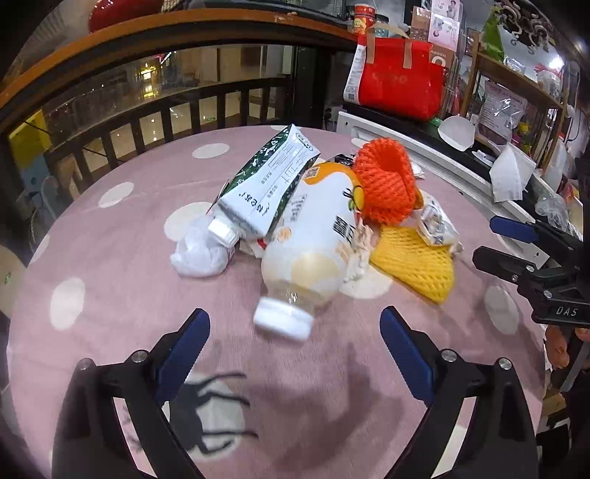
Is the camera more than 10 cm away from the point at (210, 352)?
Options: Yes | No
Yes
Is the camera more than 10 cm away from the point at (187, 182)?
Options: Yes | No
Yes
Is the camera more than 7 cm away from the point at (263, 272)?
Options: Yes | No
Yes
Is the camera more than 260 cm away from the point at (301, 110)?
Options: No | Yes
No
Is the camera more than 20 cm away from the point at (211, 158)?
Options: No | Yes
Yes
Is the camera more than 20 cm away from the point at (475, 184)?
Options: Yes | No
Yes
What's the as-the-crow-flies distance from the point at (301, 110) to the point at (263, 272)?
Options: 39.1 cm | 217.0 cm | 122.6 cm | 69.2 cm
122.6 cm
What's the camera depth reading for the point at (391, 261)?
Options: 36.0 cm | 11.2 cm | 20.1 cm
20.1 cm
